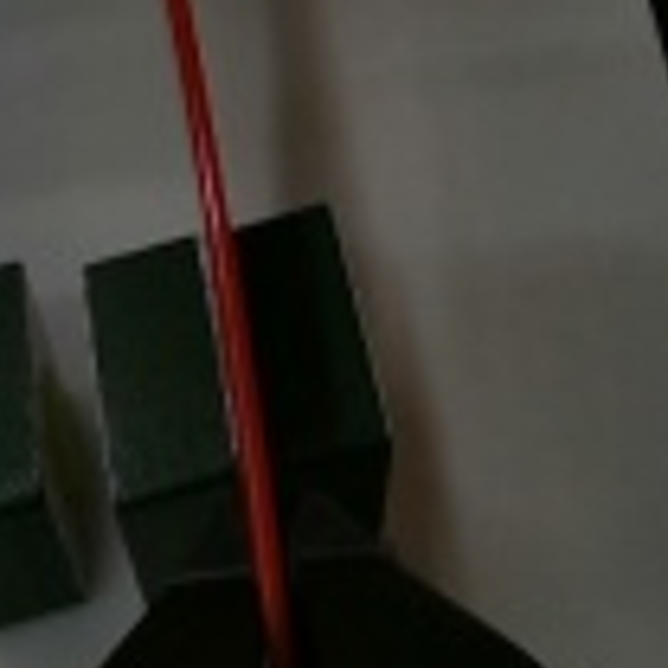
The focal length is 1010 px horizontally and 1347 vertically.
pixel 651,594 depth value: 18.2 cm
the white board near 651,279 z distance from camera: 20.5 cm
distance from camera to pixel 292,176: 21.2 cm
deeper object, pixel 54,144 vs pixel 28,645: Pixel 54,144
